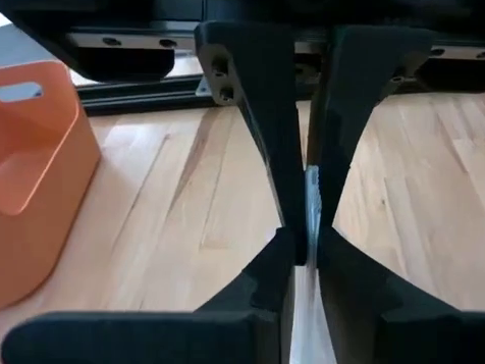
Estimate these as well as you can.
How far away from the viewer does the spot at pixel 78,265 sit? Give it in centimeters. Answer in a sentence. The distance from the camera to the spot at pixel 78,265 is 34.4 cm.
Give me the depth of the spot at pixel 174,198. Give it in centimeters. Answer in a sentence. The spot at pixel 174,198 appears at a camera distance of 38.6 cm.
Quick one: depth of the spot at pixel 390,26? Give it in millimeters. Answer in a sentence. Seen from the camera, the spot at pixel 390,26 lies at a depth of 99 mm.
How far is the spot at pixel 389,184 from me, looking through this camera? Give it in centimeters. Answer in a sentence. The camera sees the spot at pixel 389,184 at a depth of 33.9 cm.
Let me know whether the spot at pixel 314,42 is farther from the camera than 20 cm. No
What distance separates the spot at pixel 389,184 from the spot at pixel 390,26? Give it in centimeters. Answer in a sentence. Taking depth into account, the spot at pixel 389,184 and the spot at pixel 390,26 are 27.0 cm apart.
